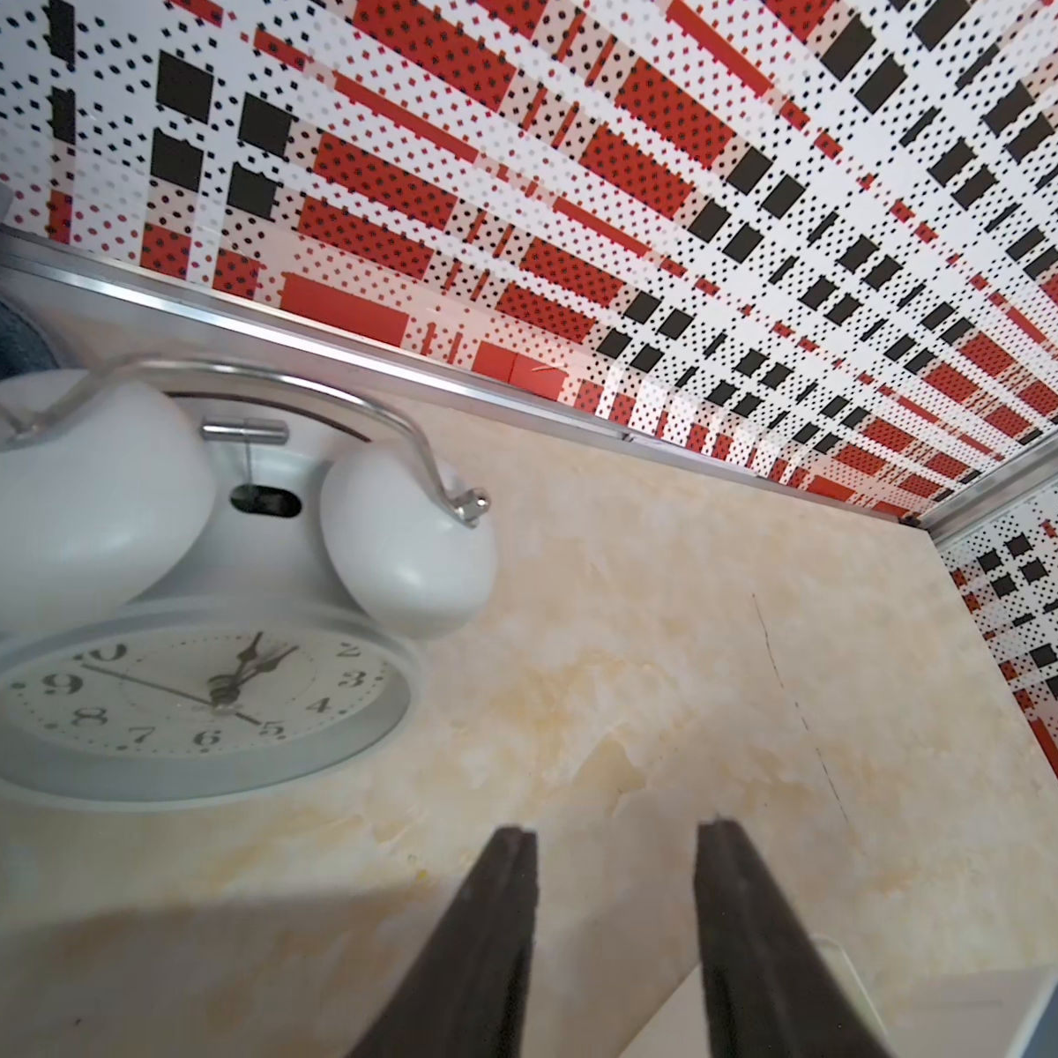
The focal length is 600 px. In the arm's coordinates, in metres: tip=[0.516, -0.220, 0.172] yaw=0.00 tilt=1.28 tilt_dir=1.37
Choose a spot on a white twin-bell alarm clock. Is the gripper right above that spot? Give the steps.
White twin-bell alarm clock: at (193, 567)
Going straight down, the gripper lands at: (335, 984)
Offset right in the image ≈ -0.076 m
Offset up in the image ≈ 0.048 m
Image right, in the arm's axes = (cos(yaw), sin(yaw)) = (cos(0.00), sin(0.00)) = (1.000, 0.000)
Image up, in the arm's axes = (-sin(yaw), cos(yaw)) = (0.000, 1.000)
Move = offset right × image right + offset up × image up = -0.076 × (1.000, 0.000) + 0.048 × (0.000, 1.000) = (-0.076, 0.048) m
New position = tip + move = (0.516, -0.220) + (-0.076, 0.048) = (0.440, -0.172) m
Length of the move = √((-0.076)² + 0.048²) = 0.090 m
Lined up (within 0.02 m)? 0.090 ≥ 0.02, so no
